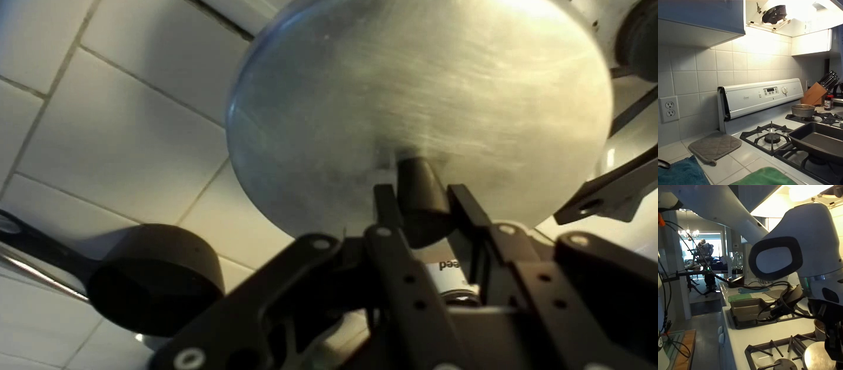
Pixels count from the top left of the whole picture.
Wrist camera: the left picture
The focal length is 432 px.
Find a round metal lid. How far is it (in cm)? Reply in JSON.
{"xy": [425, 64], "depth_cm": 14.7}
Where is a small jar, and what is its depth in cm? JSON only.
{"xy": [445, 275], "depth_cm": 34.8}
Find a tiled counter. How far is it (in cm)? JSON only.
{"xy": [142, 135], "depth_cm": 29.1}
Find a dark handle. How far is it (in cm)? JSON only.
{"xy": [618, 194], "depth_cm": 28.1}
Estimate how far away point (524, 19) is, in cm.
13.7
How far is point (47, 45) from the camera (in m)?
0.249
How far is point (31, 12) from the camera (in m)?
0.238
